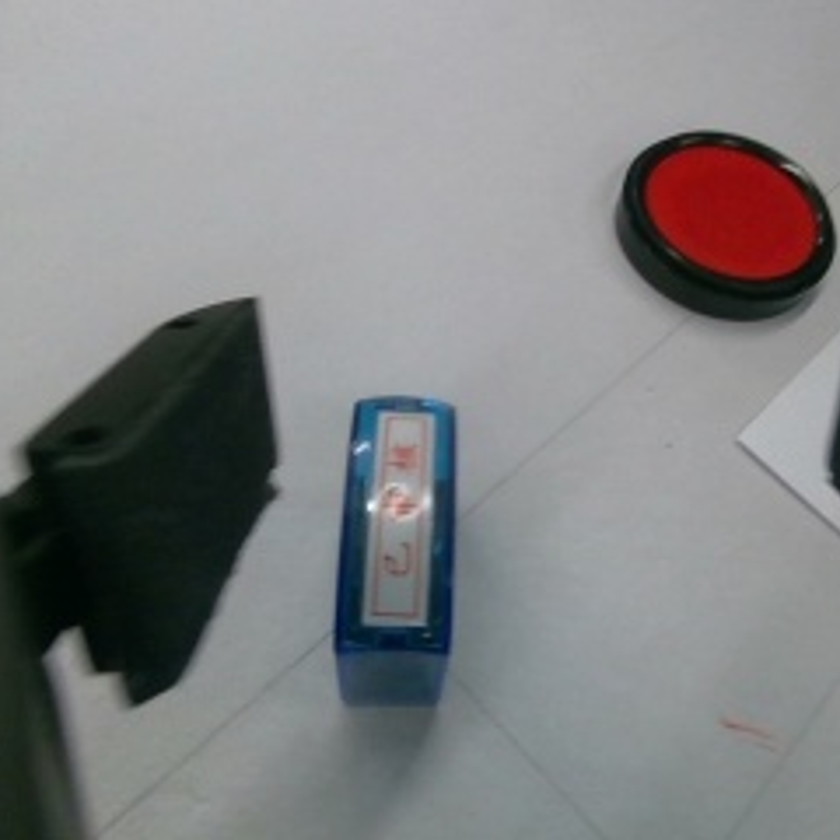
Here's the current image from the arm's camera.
camera range to the red-lettered label ... 12.9 cm
object length the red-lettered label ... 3.8 cm
